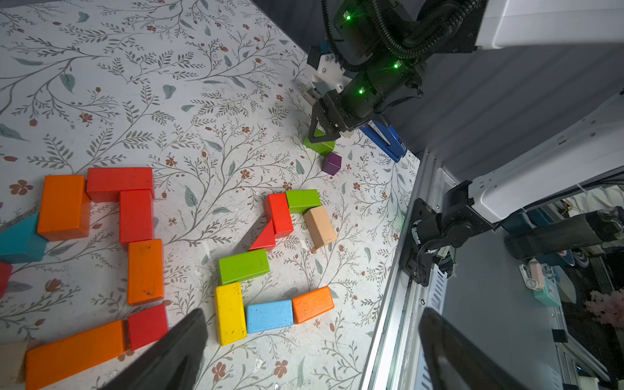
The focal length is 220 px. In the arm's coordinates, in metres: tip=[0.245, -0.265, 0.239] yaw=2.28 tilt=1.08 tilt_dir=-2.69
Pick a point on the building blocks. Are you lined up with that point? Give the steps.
Building blocks: pixel (243, 267)
Where the gripper would land if lowered vertically: (237, 330)
Offset right in the picture ≈ -0.004 m
Offset up in the picture ≈ 0.064 m
Picture right, in the arm's axes = (cos(yaw), sin(yaw)) = (cos(2.28), sin(2.28)) = (-0.651, 0.759)
Picture up, in the arm's axes = (-sin(yaw), cos(yaw)) = (-0.759, -0.651)
Move = offset right × picture right + offset up × picture up = -0.004 × (-0.651, 0.759) + 0.064 × (-0.759, -0.651) = (-0.046, -0.045) m
Goal = tip + move = (0.245, -0.265) + (-0.046, -0.045) = (0.199, -0.310) m
Length of the move = √((-0.046)² + (-0.045)²) = 0.064 m
Lined up (within 0.02 m)? 0.064 ≥ 0.02, so no
